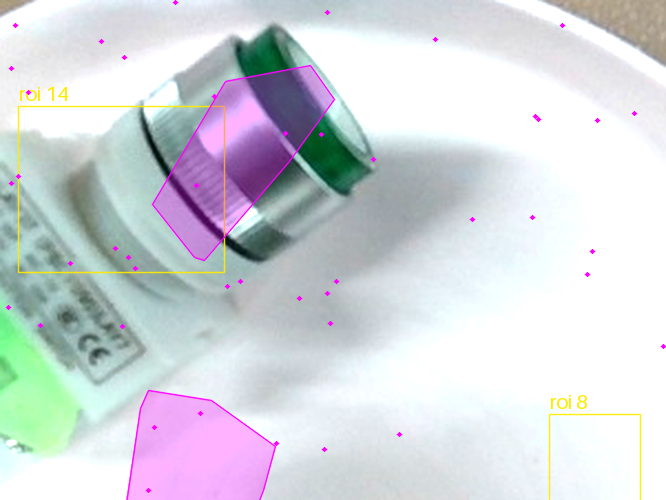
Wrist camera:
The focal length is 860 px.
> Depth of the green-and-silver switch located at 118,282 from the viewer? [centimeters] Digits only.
11.6
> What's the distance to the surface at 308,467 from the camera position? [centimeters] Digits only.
14.5
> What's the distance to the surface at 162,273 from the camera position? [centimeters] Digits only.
11.6
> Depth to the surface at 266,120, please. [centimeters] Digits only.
11.3
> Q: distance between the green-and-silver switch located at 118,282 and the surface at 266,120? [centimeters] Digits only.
2.8
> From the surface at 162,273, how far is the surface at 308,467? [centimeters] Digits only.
4.8
